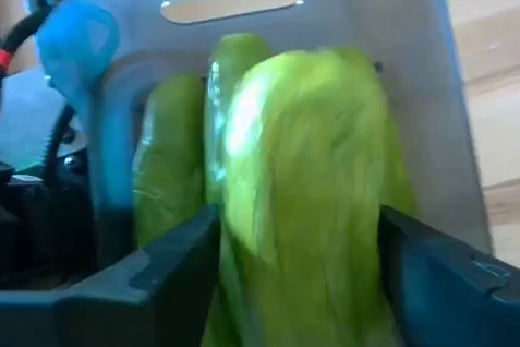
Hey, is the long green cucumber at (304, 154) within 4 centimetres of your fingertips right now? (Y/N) Y
